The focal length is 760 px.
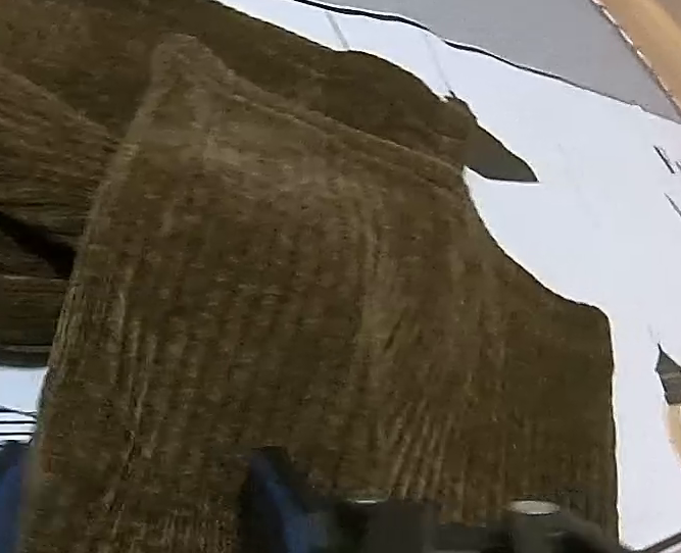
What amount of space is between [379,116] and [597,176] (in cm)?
20.6

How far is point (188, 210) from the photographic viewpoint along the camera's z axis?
0.18 m

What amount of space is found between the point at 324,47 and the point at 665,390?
242 mm

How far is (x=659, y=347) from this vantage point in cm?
38.7

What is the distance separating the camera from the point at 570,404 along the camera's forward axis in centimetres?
28.8

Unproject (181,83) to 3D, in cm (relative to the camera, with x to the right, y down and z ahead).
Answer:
(-4.5, -5.7, 21.6)

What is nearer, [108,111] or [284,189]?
[284,189]

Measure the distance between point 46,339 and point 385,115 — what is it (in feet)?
0.64

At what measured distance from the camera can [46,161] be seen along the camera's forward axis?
0.599 ft

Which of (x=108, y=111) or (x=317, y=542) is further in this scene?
(x=108, y=111)

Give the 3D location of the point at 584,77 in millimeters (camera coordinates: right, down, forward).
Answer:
(202, -155, 578)

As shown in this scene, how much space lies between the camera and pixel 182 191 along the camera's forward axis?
17.9 centimetres

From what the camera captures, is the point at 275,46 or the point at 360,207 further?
the point at 275,46

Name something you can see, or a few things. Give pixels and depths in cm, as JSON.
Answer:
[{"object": "pant legs", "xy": [305, 251], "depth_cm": 18.6}]

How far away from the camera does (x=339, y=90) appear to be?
333 mm

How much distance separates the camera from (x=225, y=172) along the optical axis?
0.630ft

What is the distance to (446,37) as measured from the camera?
0.48 metres

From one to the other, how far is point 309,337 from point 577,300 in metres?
0.20
